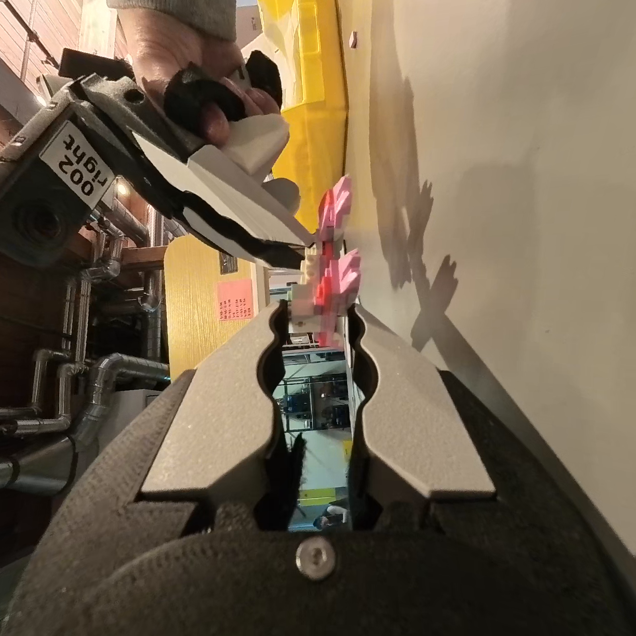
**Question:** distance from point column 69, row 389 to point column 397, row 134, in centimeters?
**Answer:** 324.5 cm

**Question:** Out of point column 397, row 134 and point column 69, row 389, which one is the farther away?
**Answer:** point column 69, row 389

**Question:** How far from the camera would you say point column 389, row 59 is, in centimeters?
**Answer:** 19.3 cm

